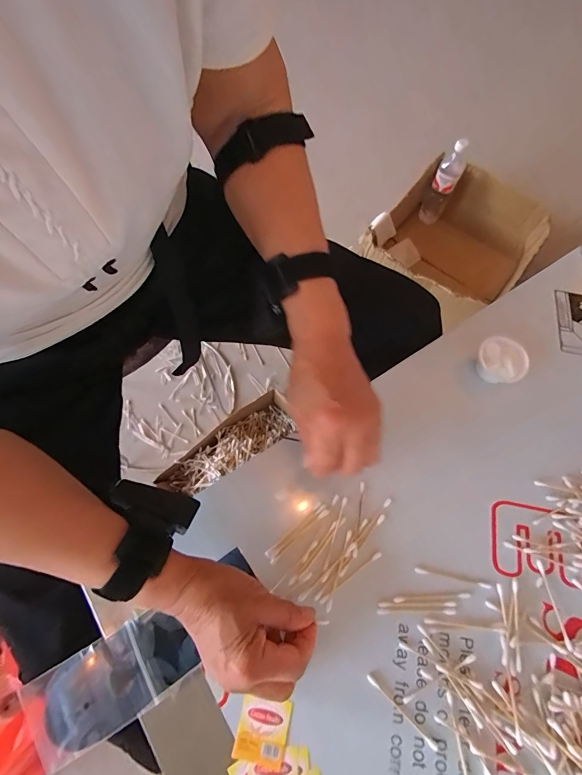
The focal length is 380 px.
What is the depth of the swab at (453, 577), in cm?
35.4
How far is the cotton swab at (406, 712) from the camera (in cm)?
31.3
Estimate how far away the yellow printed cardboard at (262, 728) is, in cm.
30.7
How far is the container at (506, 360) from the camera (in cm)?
43.1
